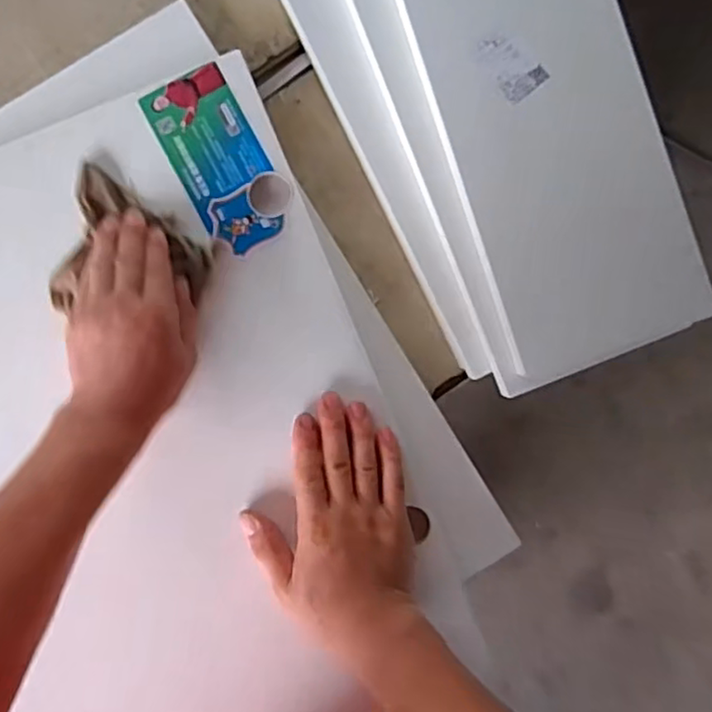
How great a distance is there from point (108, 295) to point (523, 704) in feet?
4.428

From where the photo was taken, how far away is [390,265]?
57.8 centimetres

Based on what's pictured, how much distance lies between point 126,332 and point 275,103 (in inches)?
9.60

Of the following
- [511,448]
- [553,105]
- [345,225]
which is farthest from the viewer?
[511,448]

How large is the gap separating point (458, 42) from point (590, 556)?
1215 mm

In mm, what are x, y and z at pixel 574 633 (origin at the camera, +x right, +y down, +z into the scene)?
(456, 582, 1500)

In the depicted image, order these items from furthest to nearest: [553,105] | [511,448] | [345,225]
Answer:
1. [511,448]
2. [345,225]
3. [553,105]

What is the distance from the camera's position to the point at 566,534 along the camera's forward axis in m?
1.439

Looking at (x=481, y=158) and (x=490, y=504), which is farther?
(x=490, y=504)

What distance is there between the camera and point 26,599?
37.7 cm

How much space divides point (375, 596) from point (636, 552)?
44.53 inches

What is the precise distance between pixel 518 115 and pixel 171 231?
286mm

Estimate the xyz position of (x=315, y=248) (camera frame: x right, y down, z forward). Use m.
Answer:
(-0.033, -0.087, 0.533)

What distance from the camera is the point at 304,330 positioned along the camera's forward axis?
0.545 metres

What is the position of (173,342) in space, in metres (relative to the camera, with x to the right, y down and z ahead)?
(-0.135, -0.010, 0.482)

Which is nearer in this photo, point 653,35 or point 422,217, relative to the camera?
point 422,217

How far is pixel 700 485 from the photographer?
5.092 ft

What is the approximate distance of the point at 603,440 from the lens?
1.389 m

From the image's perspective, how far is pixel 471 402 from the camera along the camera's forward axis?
4.532ft

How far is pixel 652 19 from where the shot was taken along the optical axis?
152.0 centimetres

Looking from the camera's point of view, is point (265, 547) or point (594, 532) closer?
point (265, 547)

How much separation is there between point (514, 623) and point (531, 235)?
3.926 feet

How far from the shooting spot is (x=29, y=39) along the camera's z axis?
0.545 metres
